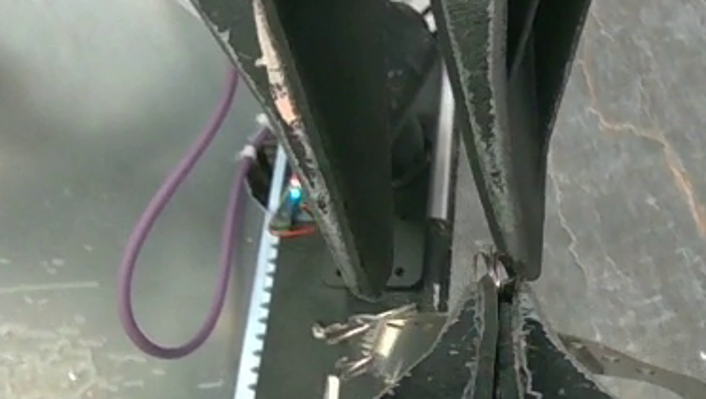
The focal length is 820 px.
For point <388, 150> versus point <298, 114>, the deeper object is point <388, 150>.
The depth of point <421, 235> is 0.549 meters.
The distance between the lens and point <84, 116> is 0.676 meters.
